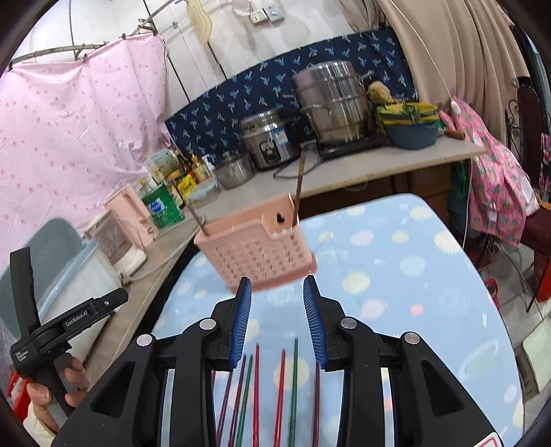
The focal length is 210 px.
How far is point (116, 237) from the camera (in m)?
0.707
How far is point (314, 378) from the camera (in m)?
0.230
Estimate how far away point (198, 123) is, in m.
1.106
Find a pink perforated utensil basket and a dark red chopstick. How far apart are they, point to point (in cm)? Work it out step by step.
Pink perforated utensil basket: at (255, 242), depth ≈ 35.6 cm
Dark red chopstick: at (226, 393), depth ≈ 24.8 cm
Difference across the image ≈ 23.0 cm
Depth difference = 35.6 - 24.8 = 10.8 cm
Straight-line distance = √(difference across the image² + depth difference²) = √(23.0² + 10.8²) = 25.4 cm
